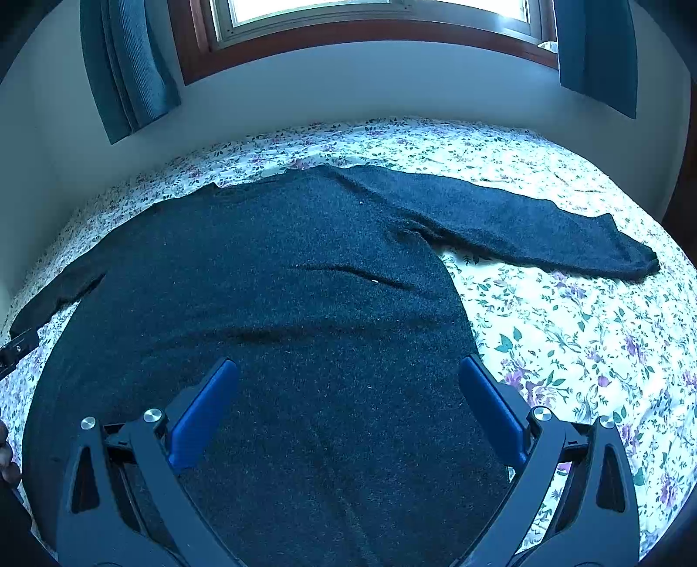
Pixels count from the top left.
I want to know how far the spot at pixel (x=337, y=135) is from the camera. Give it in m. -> 0.543 m
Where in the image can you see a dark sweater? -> (x=304, y=305)
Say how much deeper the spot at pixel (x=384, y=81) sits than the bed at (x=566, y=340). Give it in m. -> 0.398 m
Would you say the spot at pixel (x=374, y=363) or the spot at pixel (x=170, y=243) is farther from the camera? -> the spot at pixel (x=170, y=243)
